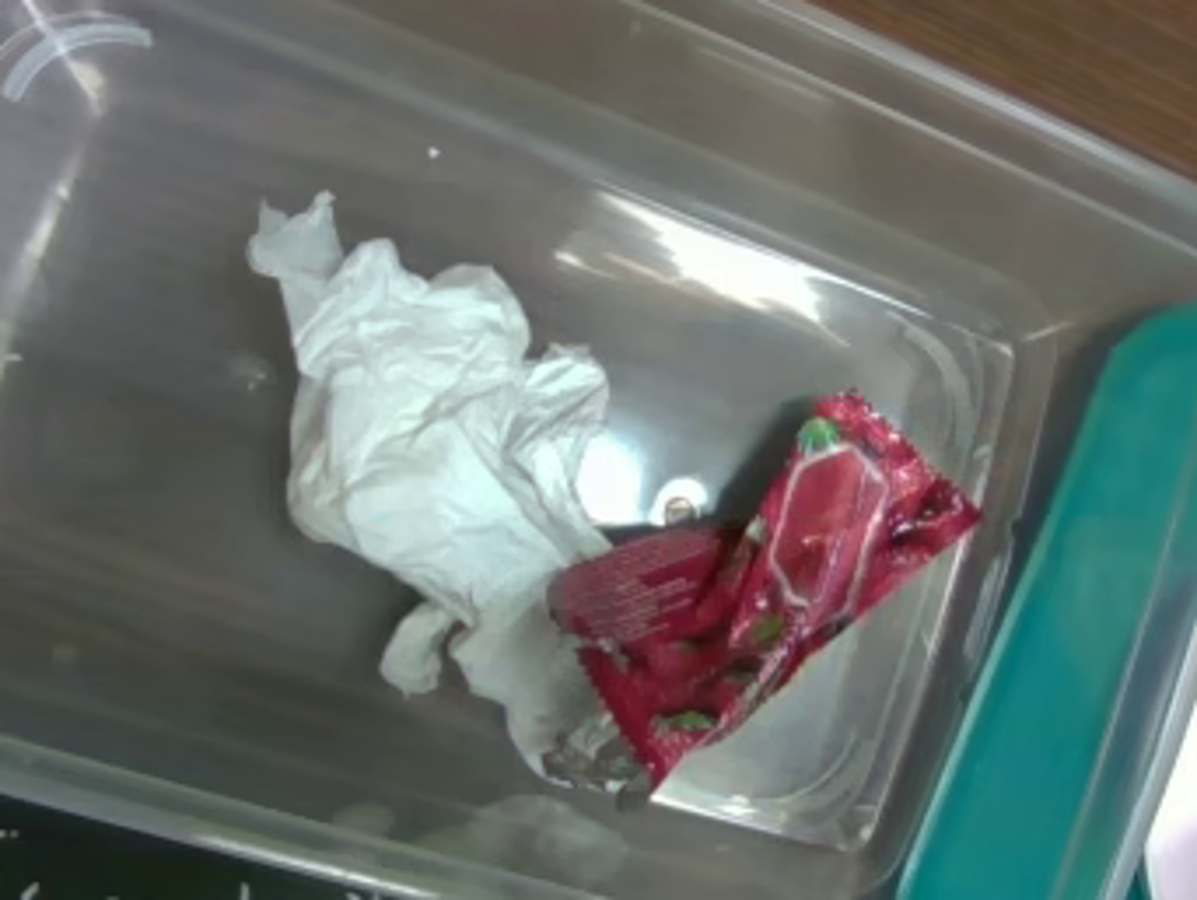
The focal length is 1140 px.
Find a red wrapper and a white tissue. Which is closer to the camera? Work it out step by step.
Red wrapper: pixel (705, 607), depth ≈ 29.2 cm
White tissue: pixel (439, 432), depth ≈ 26.2 cm
Comparison: 26.2 < 29.2
Closer to the camera: white tissue
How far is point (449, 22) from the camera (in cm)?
28.7
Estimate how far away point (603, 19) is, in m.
0.256
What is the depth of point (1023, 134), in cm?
24.0
